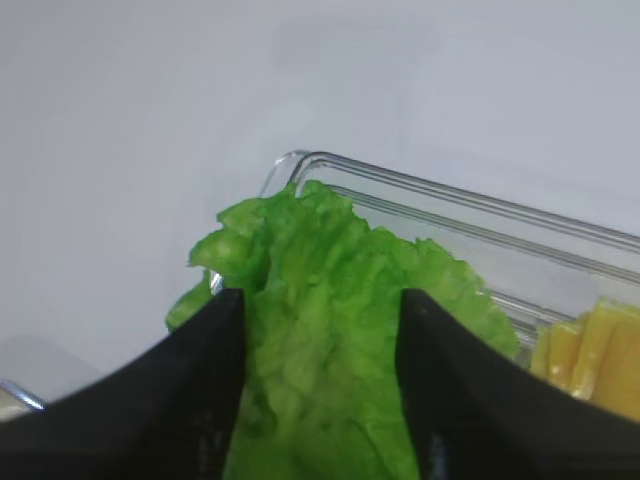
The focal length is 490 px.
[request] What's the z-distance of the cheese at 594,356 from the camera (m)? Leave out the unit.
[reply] 0.166
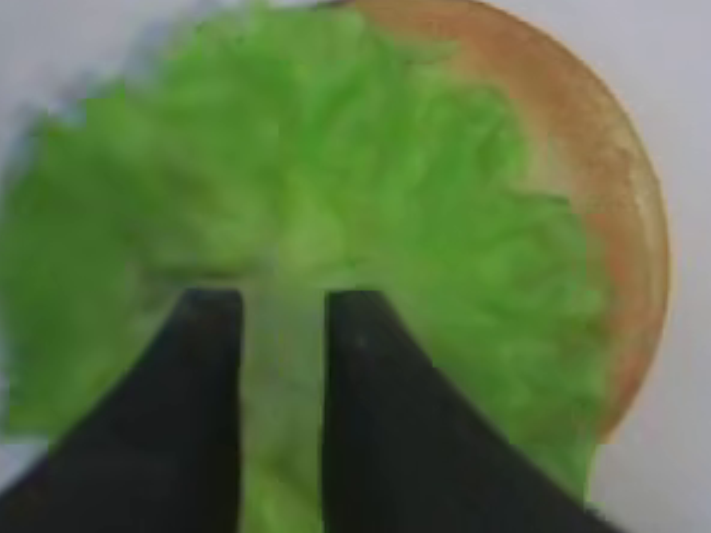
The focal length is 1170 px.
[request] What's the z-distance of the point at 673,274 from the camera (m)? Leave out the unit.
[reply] 0.219
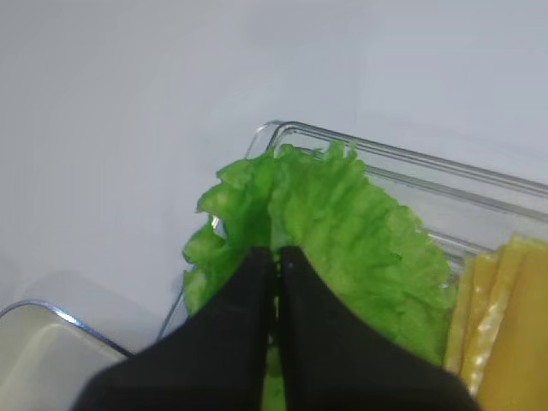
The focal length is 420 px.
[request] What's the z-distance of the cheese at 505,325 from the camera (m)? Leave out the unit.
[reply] 0.175
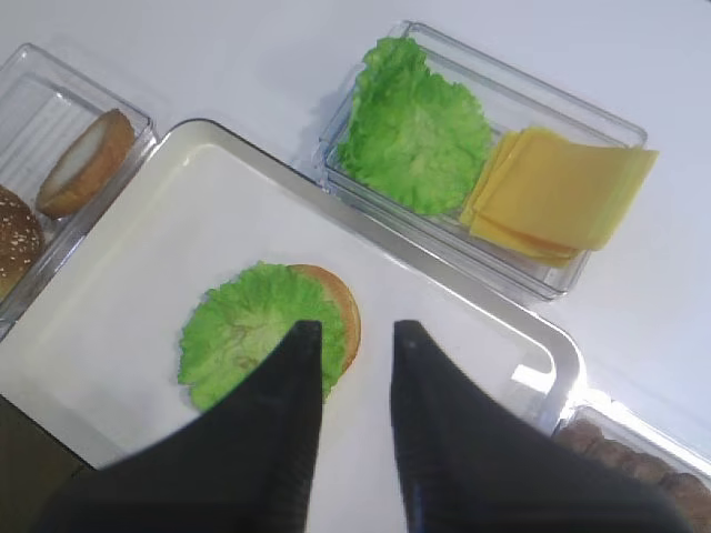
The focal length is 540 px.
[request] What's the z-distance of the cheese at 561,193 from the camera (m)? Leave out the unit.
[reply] 0.380
